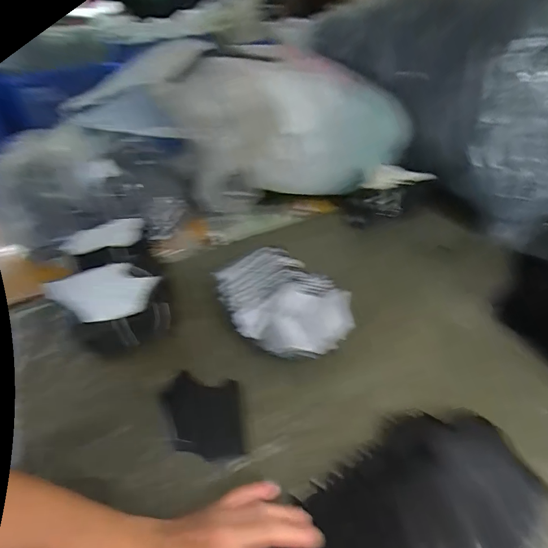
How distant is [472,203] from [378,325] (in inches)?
14.36

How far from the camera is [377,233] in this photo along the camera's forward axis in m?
0.803

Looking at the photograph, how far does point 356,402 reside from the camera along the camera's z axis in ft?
1.618

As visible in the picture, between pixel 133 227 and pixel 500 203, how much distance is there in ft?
2.217

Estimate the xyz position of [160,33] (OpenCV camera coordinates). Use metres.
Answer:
(-0.698, -1.482, 2.313)

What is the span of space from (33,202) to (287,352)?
1.844 feet

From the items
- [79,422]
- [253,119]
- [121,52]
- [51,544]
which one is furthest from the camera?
[121,52]

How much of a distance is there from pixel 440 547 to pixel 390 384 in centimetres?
19.3

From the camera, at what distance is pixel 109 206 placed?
0.713 meters

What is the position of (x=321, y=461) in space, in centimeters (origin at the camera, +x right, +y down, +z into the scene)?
(5.5, 21.7, 43.3)

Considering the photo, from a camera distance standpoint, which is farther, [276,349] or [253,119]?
[253,119]

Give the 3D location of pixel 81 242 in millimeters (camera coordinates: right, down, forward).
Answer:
(-352, -58, 685)

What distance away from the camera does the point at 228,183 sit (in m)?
0.728

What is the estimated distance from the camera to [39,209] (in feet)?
2.339

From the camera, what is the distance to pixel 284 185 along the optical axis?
0.727 m

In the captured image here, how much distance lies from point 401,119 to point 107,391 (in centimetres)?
70.7

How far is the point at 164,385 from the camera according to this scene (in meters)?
0.506

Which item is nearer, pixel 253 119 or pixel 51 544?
pixel 51 544

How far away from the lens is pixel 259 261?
1.889ft

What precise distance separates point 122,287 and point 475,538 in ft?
1.545

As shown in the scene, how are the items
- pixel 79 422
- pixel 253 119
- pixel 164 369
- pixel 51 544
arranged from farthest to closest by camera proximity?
1. pixel 253 119
2. pixel 164 369
3. pixel 79 422
4. pixel 51 544

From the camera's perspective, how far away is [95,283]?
504 millimetres
